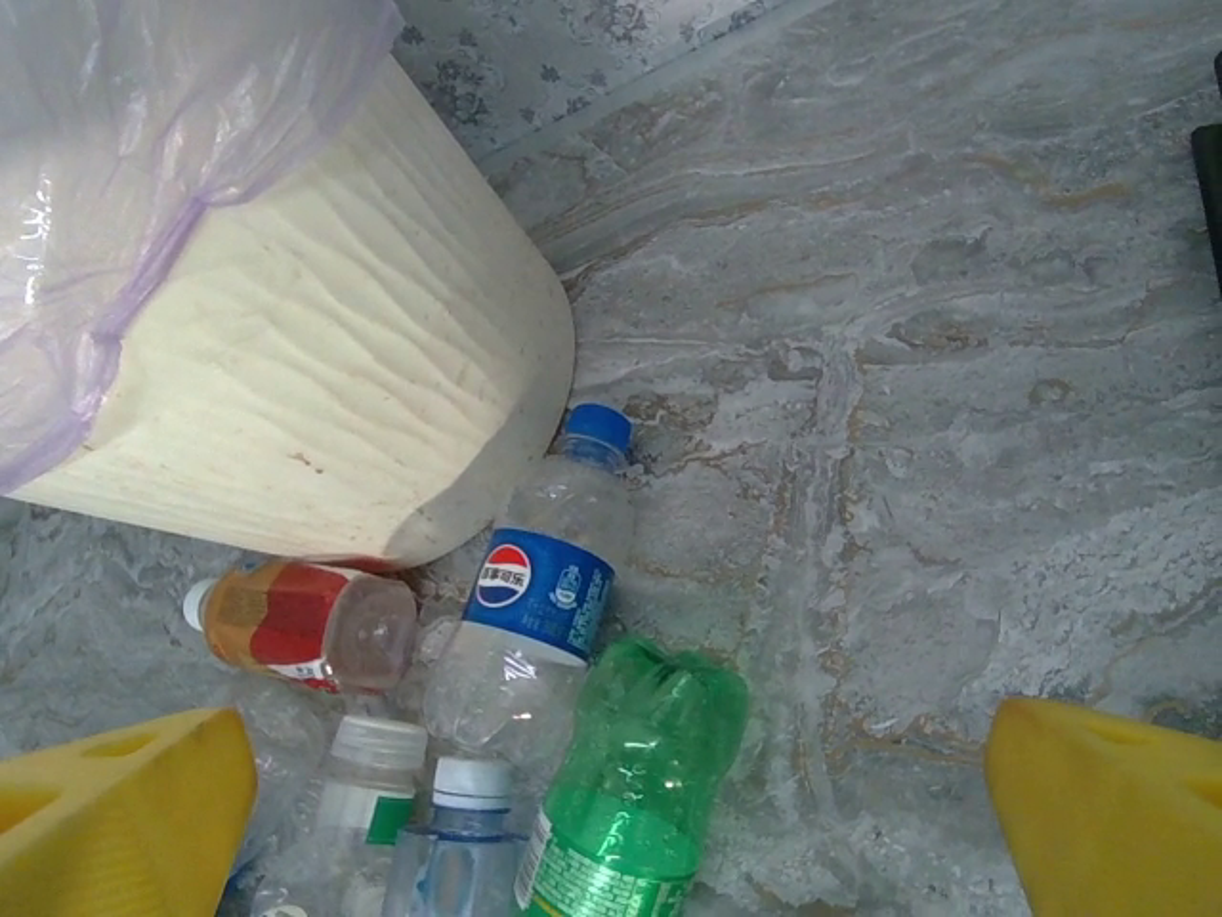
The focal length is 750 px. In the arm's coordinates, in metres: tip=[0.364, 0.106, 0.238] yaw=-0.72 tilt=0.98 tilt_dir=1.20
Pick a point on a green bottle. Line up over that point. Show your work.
Green bottle: pixel (640, 784)
Spot straight below the gripper: (892, 788)
Gap right in the picture ≈ -0.074 m
Gap up in the picture ≈ 0.003 m
Picture right, in the arm's axes = (cos(yaw), sin(yaw)) = (cos(-0.72), sin(-0.72)) = (0.752, -0.659)
Picture up, in the arm's axes = (-sin(yaw), cos(yaw)) = (0.659, 0.752)
Move = gap right × picture right + gap up × picture up = -0.074 × (0.752, -0.659) + 0.003 × (0.659, 0.752) = (-0.054, 0.051) m
Goal = tip + move = (0.364, 0.106) + (-0.054, 0.051) = (0.310, 0.157) m
Length of the move = √((-0.054)² + 0.051²) = 0.074 m
Lined up already (within 0.02 m)? 0.074 ≥ 0.02, so no
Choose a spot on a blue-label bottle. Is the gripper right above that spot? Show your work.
Blue-label bottle: pixel (543, 593)
Spot straight below the gripper: (892, 788)
Gap right in the picture ≈ -0.113 m
Gap up in the picture ≈ 0.074 m
Picture right, in the arm's axes = (cos(yaw), sin(yaw)) = (cos(-0.72), sin(-0.72)) = (0.752, -0.659)
Picture up, in the arm's axes = (-sin(yaw), cos(yaw)) = (0.659, 0.752)
Move = gap right × picture right + gap up × picture up = -0.113 × (0.752, -0.659) + 0.074 × (0.659, 0.752) = (-0.036, 0.130) m
Goal = tip + move = (0.364, 0.106) + (-0.036, 0.130) = (0.328, 0.236) m
Length of the move = √((-0.036)² + 0.130²) = 0.135 m
Lined up (within 0.02 m)? 0.135 ≥ 0.02, so no
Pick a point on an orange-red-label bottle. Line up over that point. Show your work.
Orange-red-label bottle: pixel (294, 621)
Spot straight below the gripper: (892, 788)
Gap right in the picture ≈ -0.242 m
Gap up in the picture ≈ 0.076 m
Picture right, in the arm's axes = (cos(yaw), sin(yaw)) = (cos(-0.72), sin(-0.72)) = (0.752, -0.659)
Picture up, in the arm's axes = (-sin(yaw), cos(yaw)) = (0.659, 0.752)
Move = gap right × picture right + gap up × picture up = -0.242 × (0.752, -0.659) + 0.076 × (0.659, 0.752) = (-0.132, 0.217) m
Goal = tip + move = (0.364, 0.106) + (-0.132, 0.217) = (0.232, 0.323) m
Length of the move = √((-0.132)² + 0.217²) = 0.254 m
Lined up already (within 0.02 m)? 0.254 ≥ 0.02, so no
